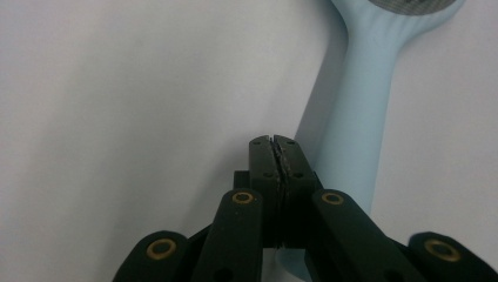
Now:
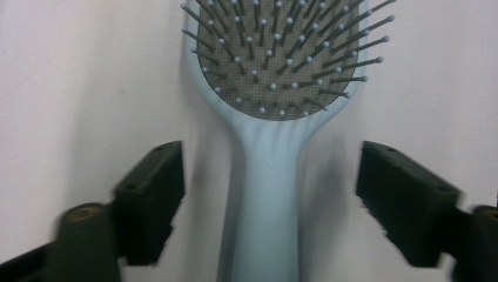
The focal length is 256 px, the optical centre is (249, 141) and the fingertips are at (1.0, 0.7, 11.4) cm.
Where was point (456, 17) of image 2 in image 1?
out of view
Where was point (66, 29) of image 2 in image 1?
out of view
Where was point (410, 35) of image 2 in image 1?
out of view
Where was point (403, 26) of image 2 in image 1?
out of view
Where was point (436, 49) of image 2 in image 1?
out of view
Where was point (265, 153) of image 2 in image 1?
[378, 36]
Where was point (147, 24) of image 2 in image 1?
out of view
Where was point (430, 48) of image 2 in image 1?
out of view
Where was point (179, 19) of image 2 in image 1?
out of view
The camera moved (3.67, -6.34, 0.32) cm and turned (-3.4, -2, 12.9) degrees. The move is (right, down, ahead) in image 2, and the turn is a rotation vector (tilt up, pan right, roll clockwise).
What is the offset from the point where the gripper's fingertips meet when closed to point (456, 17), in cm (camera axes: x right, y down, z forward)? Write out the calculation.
In image 1: out of view, so can't triangulate
Depth by eye: about 11.9 cm
Right of the camera = (x - centre x) * depth / focal length = (456 - 249) * 11.9 / 256 = 9.6 cm
Down from the camera = (y - centre y) * depth / focal length = (17 - 141) * 11.9 / 256 = -5.8 cm
Offset = (right, down, depth) - fingertips = (9.6, -5.8, 11.9) - (1.0, 0.7, 11.4) = (8.6, -6.5, 0.5) cm
Would the fingertips close on that exact spot? no
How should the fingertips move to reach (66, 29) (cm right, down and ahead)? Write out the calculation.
In image 1: out of view, so can't triangulate
Depth by eye: about 11.9 cm
Right of the camera = (x - centre x) * depth / focal length = (66 - 249) * 11.9 / 256 = -8.5 cm
Down from the camera = (y - centre y) * depth / focal length = (29 - 141) * 11.9 / 256 = -5.2 cm
Offset = (right, down, depth) - fingertips = (-8.5, -5.2, 11.9) - (1.0, 0.7, 11.4) = (-9.5, -5.9, 0.5) cm
Would the fingertips close on that exact spot? no
